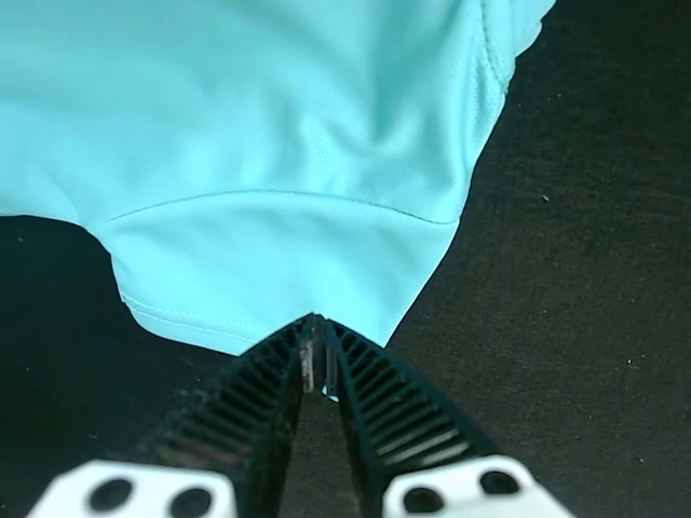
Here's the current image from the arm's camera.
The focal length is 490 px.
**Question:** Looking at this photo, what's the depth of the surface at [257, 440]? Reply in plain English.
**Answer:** Around 87 millimeters.

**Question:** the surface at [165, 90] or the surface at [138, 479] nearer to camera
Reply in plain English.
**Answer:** That's the surface at [138, 479].

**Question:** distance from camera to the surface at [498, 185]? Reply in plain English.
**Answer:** It's about 197 millimeters away.

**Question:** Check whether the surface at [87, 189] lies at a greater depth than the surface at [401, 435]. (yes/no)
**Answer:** yes

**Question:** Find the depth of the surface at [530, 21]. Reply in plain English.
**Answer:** About 169 millimeters from the camera.

